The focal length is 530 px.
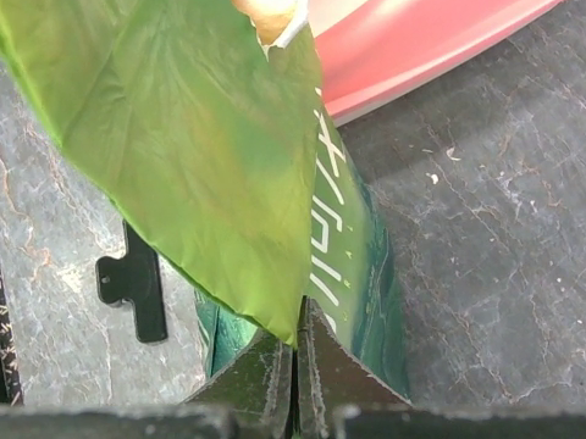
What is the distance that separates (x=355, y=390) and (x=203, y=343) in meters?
0.326

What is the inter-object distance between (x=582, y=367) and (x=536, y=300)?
0.182 feet

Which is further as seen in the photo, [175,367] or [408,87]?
[175,367]

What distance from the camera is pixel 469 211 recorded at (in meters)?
0.399

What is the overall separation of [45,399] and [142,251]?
0.133 metres

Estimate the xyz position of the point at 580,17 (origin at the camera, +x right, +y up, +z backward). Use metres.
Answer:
(0.235, 0.165, -0.431)

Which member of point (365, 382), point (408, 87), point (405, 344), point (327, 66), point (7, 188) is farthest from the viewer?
point (7, 188)

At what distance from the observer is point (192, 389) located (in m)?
0.385

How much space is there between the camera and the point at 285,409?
79 millimetres

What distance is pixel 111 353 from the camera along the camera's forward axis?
1.307 feet

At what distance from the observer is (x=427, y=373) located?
371 millimetres

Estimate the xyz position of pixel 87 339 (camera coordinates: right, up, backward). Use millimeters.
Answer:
(-159, -93, -403)

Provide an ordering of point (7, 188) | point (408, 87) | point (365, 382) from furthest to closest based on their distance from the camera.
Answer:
point (7, 188) > point (408, 87) > point (365, 382)

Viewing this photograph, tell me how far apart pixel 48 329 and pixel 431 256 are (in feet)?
0.988

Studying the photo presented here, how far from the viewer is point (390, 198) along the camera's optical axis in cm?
40.8

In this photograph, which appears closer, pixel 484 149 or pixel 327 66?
pixel 327 66

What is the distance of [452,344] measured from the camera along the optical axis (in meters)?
0.374

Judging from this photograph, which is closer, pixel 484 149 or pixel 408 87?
pixel 408 87

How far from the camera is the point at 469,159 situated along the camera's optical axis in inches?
16.12

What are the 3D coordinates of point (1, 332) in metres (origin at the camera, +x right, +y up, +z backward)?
(-0.230, -0.089, -0.412)

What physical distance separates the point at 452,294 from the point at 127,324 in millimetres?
247

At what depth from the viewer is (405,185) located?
0.409 m

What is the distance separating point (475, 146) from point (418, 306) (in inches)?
5.27
